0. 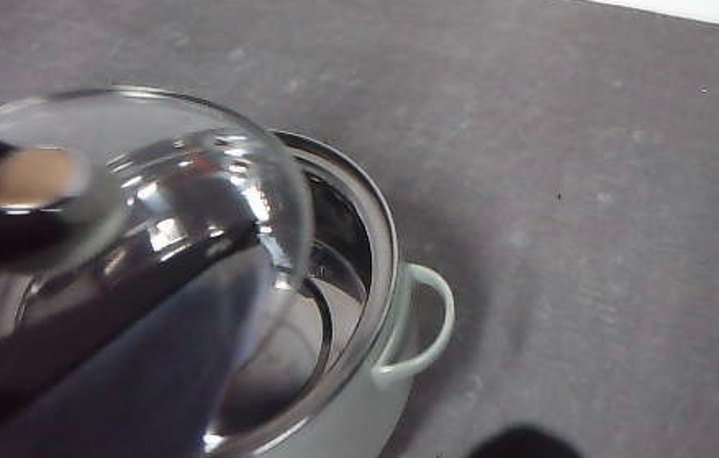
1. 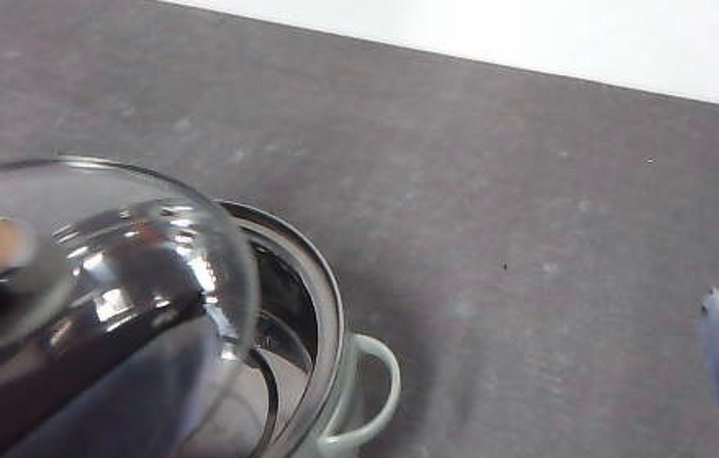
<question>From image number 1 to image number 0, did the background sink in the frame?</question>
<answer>no</answer>
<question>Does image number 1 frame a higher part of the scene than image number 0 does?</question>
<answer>yes</answer>
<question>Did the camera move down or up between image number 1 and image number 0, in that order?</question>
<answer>down</answer>
